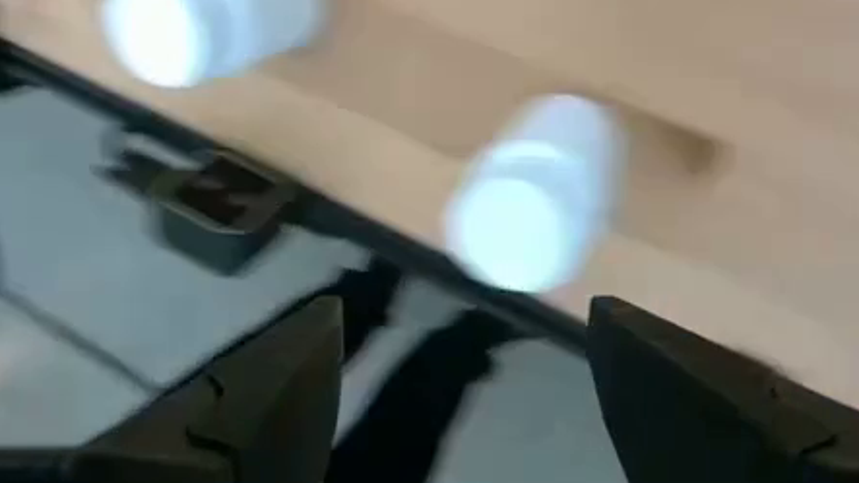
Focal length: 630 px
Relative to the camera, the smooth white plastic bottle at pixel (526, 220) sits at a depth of 18 cm.
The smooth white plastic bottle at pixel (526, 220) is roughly 4 cm across.
